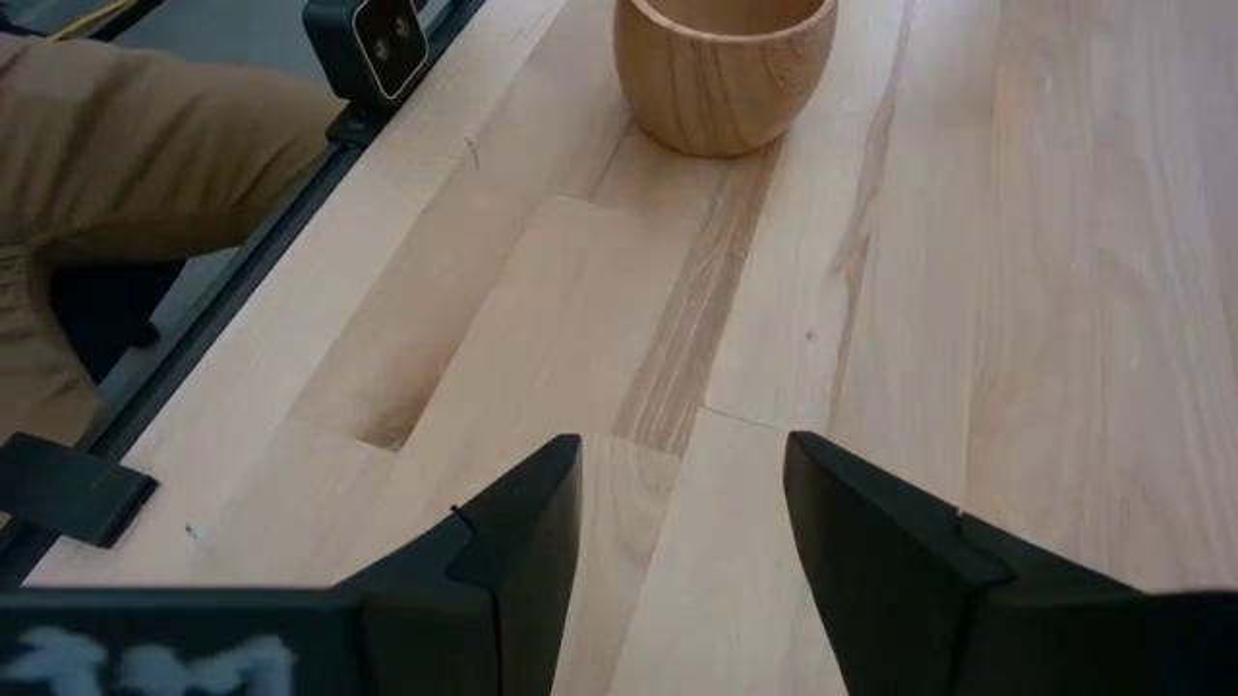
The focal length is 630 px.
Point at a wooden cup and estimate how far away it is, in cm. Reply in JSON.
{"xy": [720, 58], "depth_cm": 23.8}
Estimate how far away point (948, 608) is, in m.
0.060
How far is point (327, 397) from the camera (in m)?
0.229
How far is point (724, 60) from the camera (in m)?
0.239
